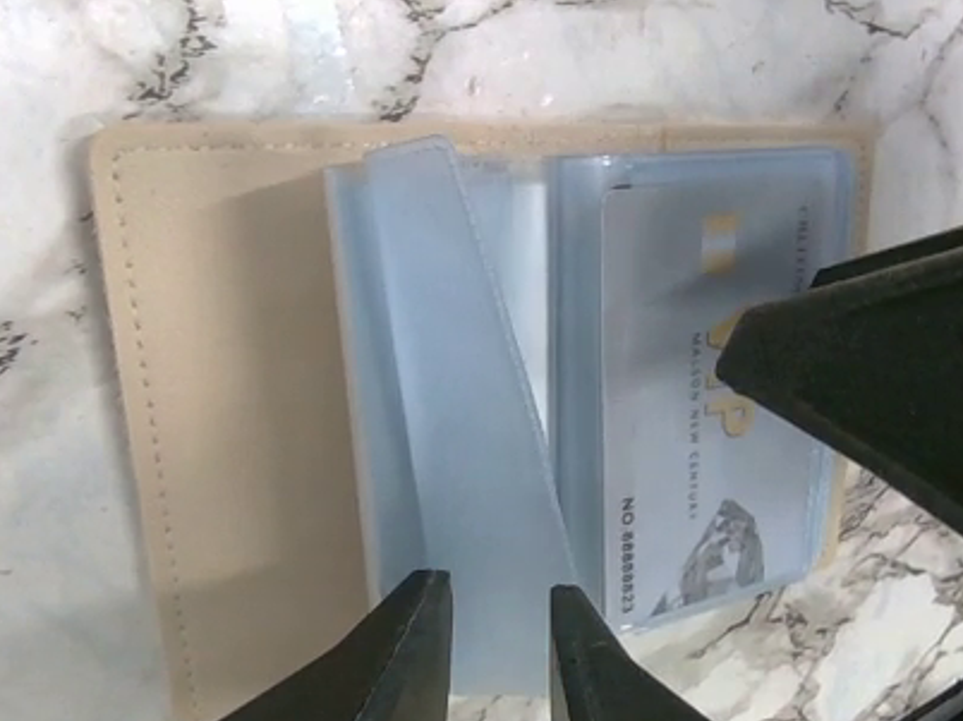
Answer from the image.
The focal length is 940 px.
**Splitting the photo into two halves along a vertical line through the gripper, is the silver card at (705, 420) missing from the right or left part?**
left

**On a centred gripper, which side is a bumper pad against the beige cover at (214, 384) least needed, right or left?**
right

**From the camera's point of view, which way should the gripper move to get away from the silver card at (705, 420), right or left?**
left

